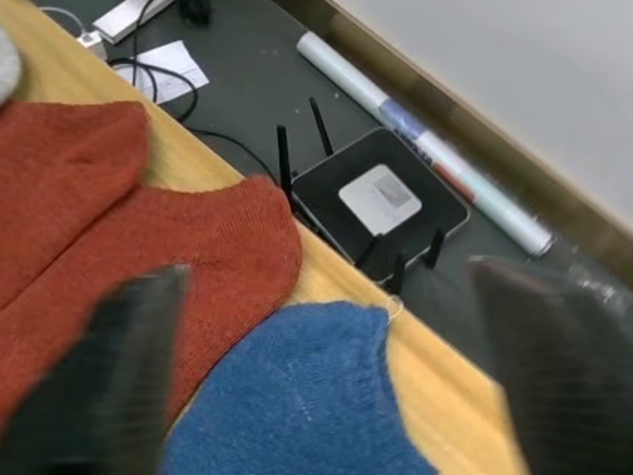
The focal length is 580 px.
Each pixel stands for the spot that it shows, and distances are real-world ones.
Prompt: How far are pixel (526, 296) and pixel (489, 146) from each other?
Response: 1.03m

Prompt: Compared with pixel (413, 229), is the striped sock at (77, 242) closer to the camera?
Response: striped sock not found

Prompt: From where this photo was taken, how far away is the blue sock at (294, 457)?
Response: 0.21m

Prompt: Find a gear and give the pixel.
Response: not in view

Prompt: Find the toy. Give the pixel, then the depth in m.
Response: toy not visible

